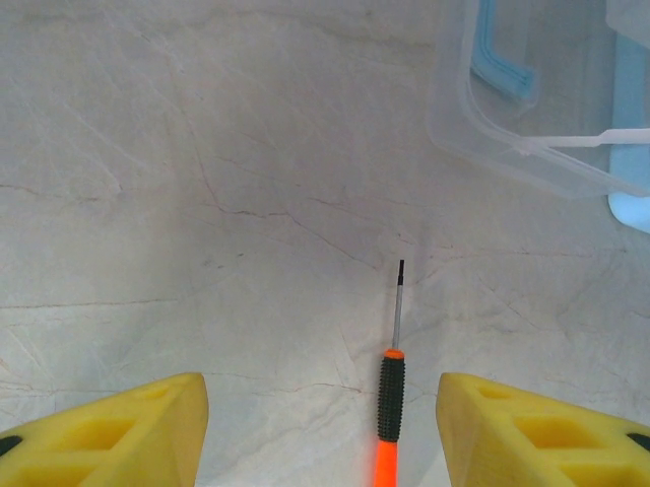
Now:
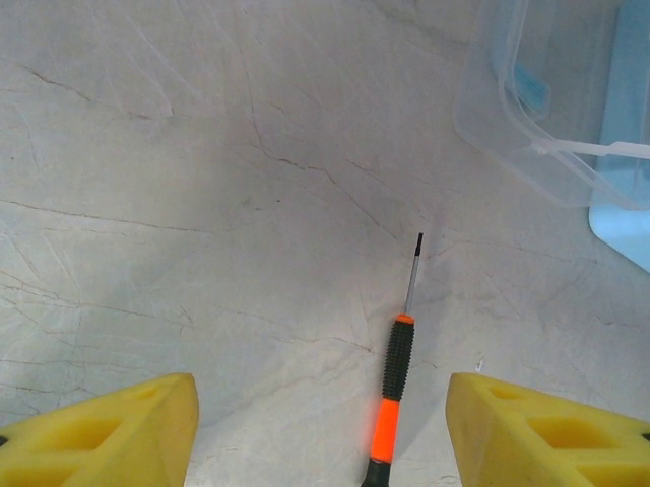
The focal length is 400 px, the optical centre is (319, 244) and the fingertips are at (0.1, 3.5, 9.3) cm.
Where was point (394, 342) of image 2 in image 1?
[384, 379]
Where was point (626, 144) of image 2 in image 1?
[620, 131]
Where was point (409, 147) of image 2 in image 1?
[380, 170]
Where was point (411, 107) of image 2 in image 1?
[377, 127]
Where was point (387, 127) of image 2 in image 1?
[351, 154]
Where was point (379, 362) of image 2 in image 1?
[372, 402]
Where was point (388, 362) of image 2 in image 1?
[380, 402]
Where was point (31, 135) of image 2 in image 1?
out of view
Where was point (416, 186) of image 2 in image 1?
[393, 209]
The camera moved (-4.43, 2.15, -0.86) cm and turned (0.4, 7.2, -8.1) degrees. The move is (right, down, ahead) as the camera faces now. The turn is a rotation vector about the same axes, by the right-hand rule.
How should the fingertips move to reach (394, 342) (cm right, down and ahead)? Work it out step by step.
Same point in image 1: (384, 379)
Lens distortion: small
Without the rotation = (384, 379) rotated by (-0.4, -7.2, 8.1) degrees = (314, 385)
Disparity in x = 314 - 394 = -80 px
Pixels from centre = 314 - 319 = -5 px
Depth = (focal length × move right - pixels from centre × move ahead) / disparity = (400 × (-4.43) - (-5) × (-0.86)) / (-80) = (-1772 - 4.3) / (-80) = -1776.3 / (-80) = 22.2 cm
Right of the camera = (x - centre x) × depth / focal length = (394 - 319) × 22.2 / 400 = 4.2 cm
Down from the camera = (y - centre y) × depth / focal length = (342 - 244) × 22.2 / 400 = 5.4 cm
From the fingertips = (right, down, depth) - fingertips = (4.2, 5.4, 22.2) - (0.1, 3.5, 9.3) = (4.1, 1.9, 12.9) cm
Between the fingers? no
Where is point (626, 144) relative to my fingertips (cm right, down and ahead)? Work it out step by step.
Same point in image 1: (620, 131)
Lens distortion: small
Without the rotation = (620, 131) rotated by (-0.4, -7.2, 8.1) degrees = (559, 180)
Disparity in x = 559 - 626 = -67 px
Pixels from centre = 559 - 319 = 240 px
Depth = (focal length × move right - pixels from centre × move ahead) / disparity = (400 × (-4.43) - 240 × (-0.86)) / (-67) = (-1772 - (-206.4)) / (-67) = -1565.6 / (-67) = 23.4 cm
Right of the camera ≈ 18.2 cm
Down from the camera ≈ -5.9 cm
From the fingertips = (right, down, depth) - fingertips = (18.2, -5.9, 23.4) - (0.1, 3.5, 9.3) = (18.1, -9.4, 14.1) cm
Between the fingers? no
